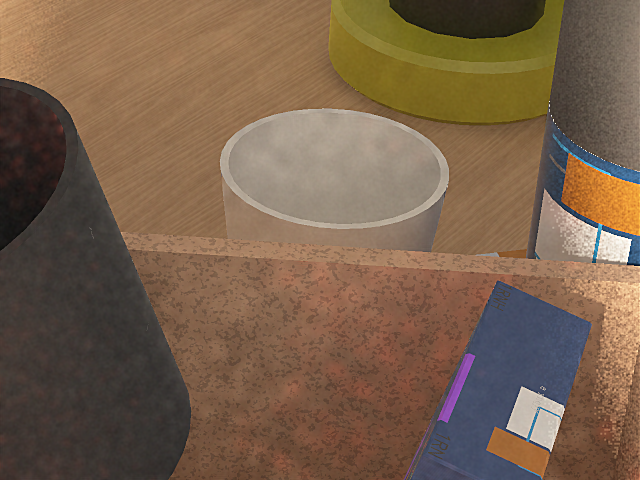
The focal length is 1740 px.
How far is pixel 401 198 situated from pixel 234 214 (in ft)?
0.245

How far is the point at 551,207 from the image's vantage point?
0.566 meters

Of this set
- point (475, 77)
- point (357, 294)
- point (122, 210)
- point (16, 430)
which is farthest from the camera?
point (475, 77)

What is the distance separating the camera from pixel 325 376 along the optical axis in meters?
0.561

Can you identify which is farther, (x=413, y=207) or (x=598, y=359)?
(x=413, y=207)

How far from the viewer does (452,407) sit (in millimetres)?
449

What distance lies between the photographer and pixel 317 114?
2.103 ft

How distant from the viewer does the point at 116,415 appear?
17.59 inches

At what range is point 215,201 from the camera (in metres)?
0.784

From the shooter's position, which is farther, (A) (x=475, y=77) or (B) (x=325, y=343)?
(A) (x=475, y=77)

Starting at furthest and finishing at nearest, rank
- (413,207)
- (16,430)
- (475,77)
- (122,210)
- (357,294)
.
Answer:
(475,77) → (122,210) → (413,207) → (357,294) → (16,430)

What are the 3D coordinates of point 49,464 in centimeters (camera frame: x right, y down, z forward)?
(-6.8, 5.7, 44.0)

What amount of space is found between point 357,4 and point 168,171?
14.6 centimetres

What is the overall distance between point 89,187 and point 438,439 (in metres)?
0.107

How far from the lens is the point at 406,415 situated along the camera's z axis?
569 millimetres

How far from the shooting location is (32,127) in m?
0.457

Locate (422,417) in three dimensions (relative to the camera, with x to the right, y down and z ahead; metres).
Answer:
(0.034, 0.058, 0.569)

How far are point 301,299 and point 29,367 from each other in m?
0.141

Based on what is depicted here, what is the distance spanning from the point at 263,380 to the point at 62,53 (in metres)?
0.376

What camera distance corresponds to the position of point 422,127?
850mm

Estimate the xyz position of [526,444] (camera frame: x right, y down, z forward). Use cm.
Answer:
(5.3, 5.2, 44.7)

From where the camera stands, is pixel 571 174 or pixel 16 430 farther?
pixel 571 174

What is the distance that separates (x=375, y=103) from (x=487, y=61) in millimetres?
64
